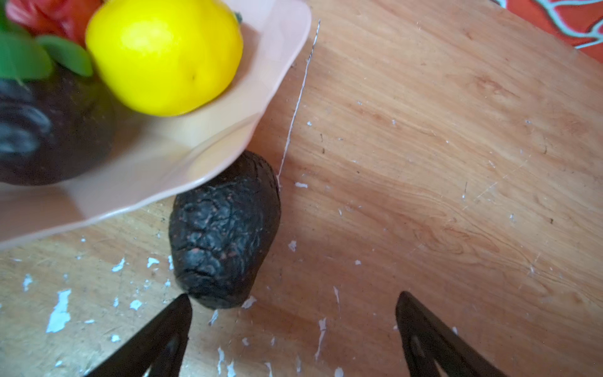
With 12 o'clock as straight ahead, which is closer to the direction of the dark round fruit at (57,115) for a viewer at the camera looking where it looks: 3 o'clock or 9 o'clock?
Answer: 9 o'clock
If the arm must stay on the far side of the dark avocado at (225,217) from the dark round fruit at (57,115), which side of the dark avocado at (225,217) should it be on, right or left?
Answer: right
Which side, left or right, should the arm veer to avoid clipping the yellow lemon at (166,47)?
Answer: right
